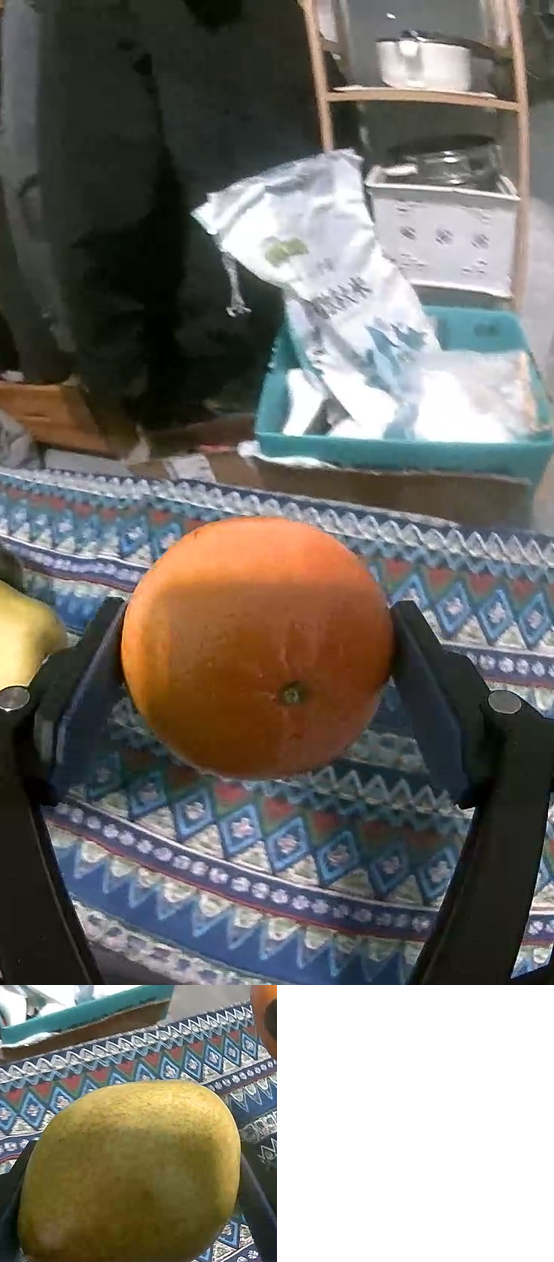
The distance from the camera to the patterned tablecloth near (88,1075) is 37.2 centimeters.
The range from the camera to the yellow-green mango near (130,1180) is 7.4 centimeters.
Checking pixel (18,1008) against pixel (143,1253), the farther from the camera turns out to be pixel (18,1008).
